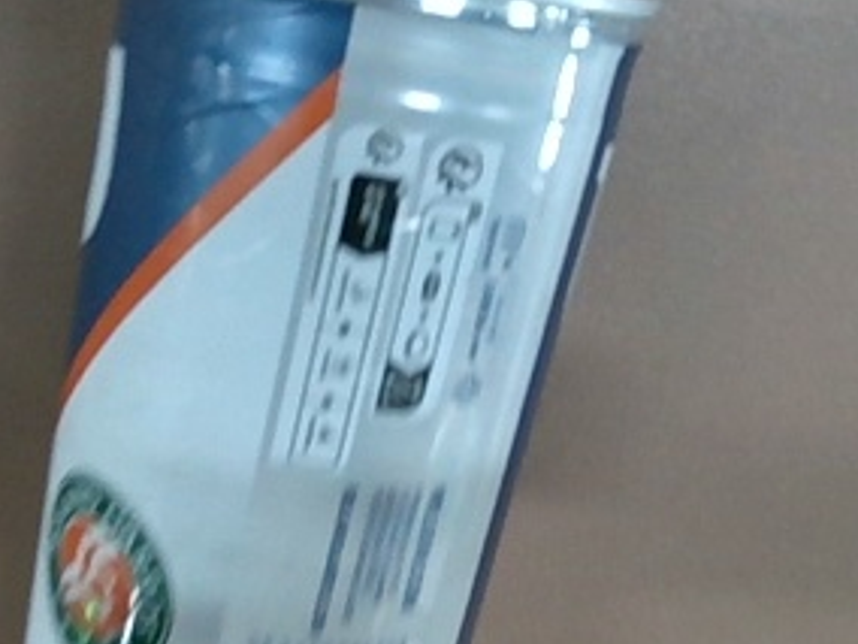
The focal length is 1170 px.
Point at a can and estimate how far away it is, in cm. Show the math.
Pixel: (312, 536)
Endpoints: (55, 438), (506, 504)
Span in the image = √((506 - 55)² + (504 - 438)²) = 456 px
Actual span ≈ 6.2 cm
Depth = focal length · actual span / span in the image = 1170 · 6.2 / 456 = 15.9 cm
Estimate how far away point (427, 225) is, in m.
0.136
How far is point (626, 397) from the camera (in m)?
0.223
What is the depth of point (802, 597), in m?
0.236
